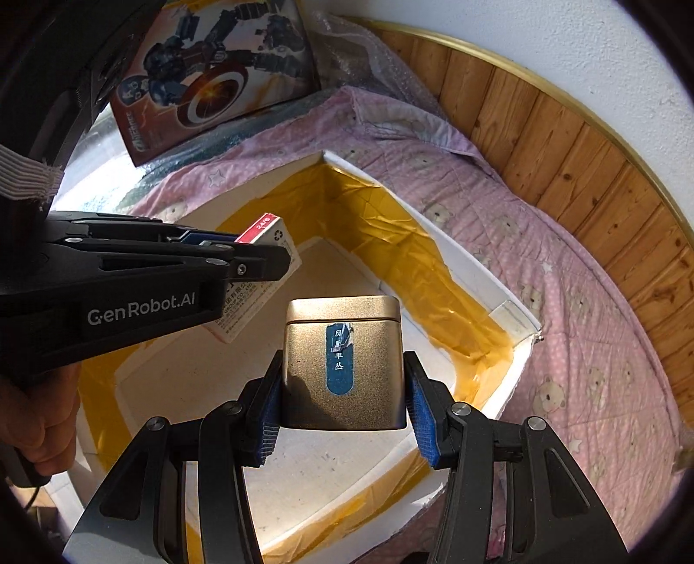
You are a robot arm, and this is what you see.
- estimated depth of the box located at 225,77 (millimeters): 371
- range the box located at 225,77 to the gold tin located at 343,380 (millimeters): 581
- width of the gold tin in scene (millimeters): 44
